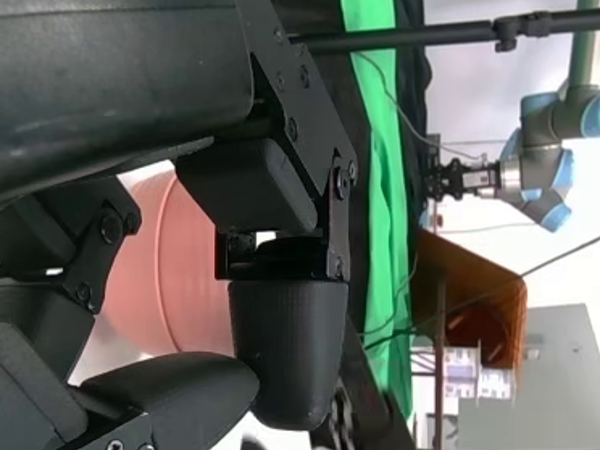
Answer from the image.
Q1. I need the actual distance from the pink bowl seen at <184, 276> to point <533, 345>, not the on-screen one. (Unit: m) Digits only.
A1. 1.495

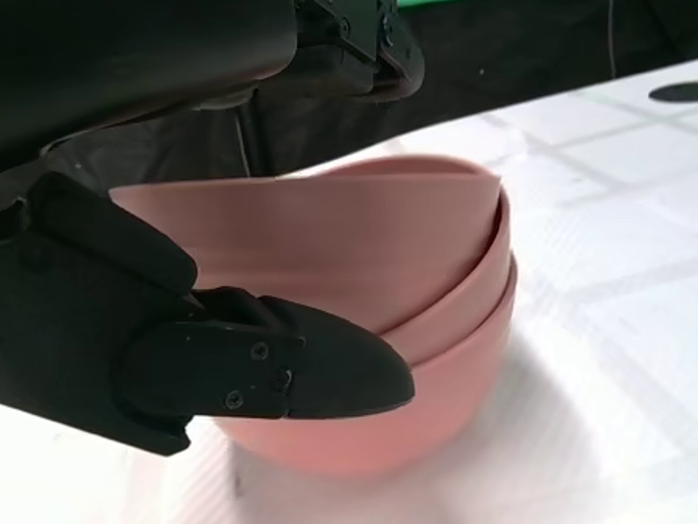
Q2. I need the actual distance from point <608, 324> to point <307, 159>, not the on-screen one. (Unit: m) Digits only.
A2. 0.546

